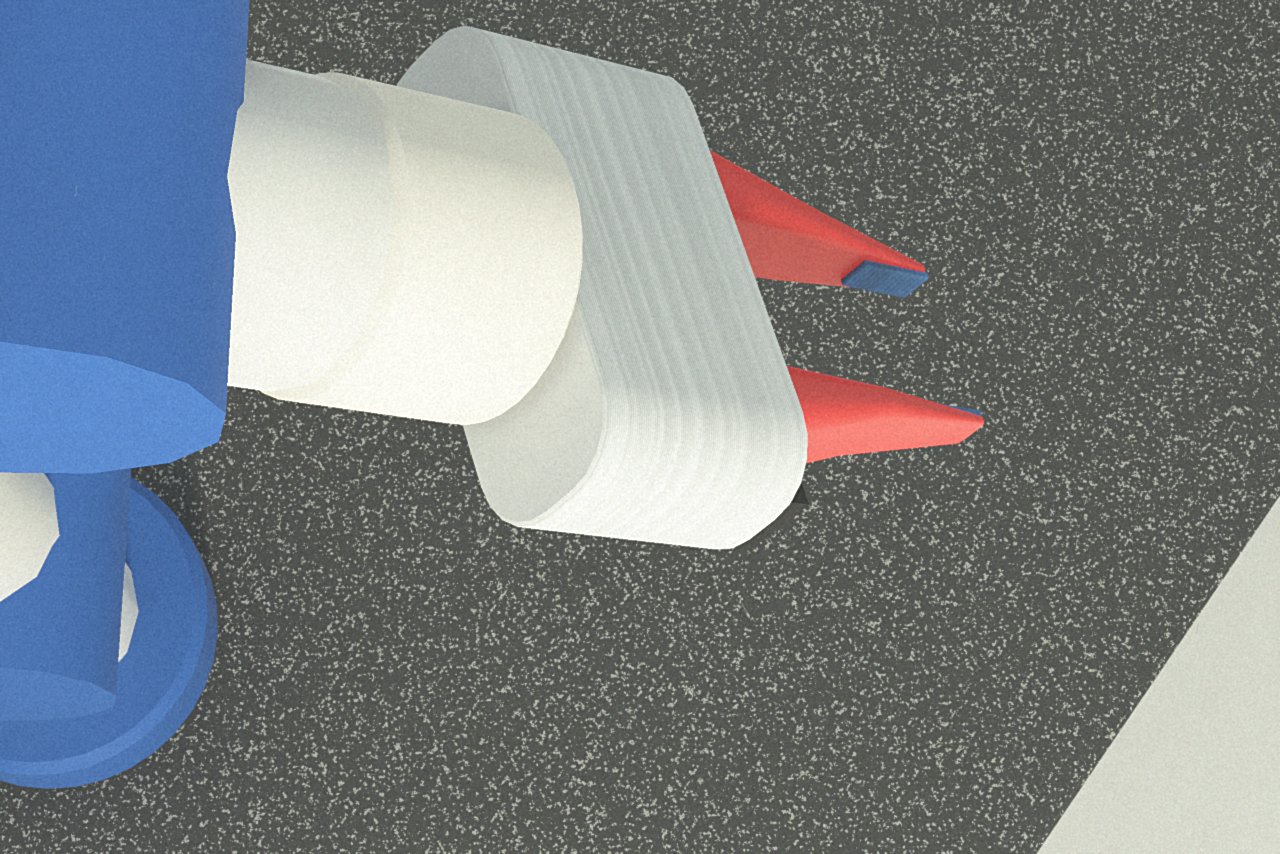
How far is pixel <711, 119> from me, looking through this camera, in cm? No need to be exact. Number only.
120
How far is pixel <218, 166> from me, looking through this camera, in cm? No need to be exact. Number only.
61
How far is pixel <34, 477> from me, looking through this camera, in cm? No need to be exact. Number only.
98
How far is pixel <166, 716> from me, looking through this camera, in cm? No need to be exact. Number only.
111
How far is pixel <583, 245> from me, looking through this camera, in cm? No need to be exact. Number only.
69
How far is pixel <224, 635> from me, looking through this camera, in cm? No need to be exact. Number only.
114
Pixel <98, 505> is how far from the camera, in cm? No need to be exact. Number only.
101
